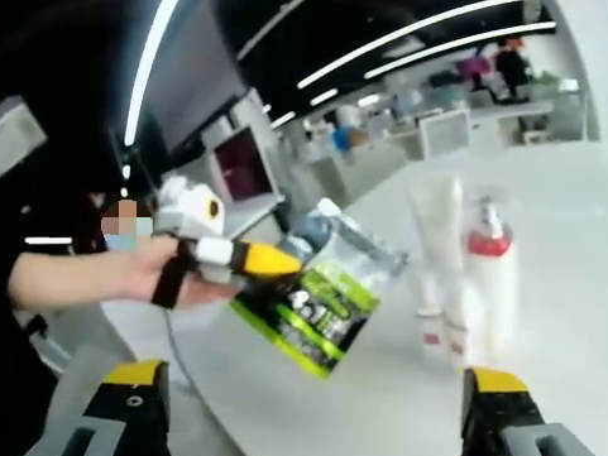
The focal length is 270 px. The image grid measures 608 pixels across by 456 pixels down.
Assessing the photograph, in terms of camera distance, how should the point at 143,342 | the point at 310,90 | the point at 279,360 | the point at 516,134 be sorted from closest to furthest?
the point at 279,360 → the point at 143,342 → the point at 516,134 → the point at 310,90

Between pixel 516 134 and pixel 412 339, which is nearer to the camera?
pixel 412 339

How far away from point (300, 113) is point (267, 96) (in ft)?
2.333

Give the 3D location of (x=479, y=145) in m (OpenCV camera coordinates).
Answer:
(1.482, -0.726, 1.849)

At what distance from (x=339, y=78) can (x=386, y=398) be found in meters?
4.812

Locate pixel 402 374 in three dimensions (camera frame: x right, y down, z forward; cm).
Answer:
(10.5, 15.5, 24.1)

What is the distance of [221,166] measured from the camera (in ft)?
2.906

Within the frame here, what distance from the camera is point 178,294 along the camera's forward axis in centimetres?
27.2

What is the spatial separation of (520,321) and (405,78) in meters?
4.463

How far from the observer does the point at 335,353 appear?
207 mm

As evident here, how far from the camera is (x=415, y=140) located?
2.428 metres

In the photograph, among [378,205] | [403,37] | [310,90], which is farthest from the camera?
[310,90]

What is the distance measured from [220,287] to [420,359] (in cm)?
23.4

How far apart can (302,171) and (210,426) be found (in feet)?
11.490

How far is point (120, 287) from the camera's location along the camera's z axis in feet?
0.805

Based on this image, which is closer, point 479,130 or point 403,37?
point 479,130

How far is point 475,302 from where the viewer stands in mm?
172

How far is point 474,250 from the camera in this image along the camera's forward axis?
191 mm

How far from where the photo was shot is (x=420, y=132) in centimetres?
158.4

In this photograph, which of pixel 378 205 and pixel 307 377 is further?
pixel 378 205

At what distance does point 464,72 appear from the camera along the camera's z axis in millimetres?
3035

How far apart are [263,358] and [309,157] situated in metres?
3.314

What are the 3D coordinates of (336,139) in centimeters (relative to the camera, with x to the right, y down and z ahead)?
(39.4, -107.7, 311.3)
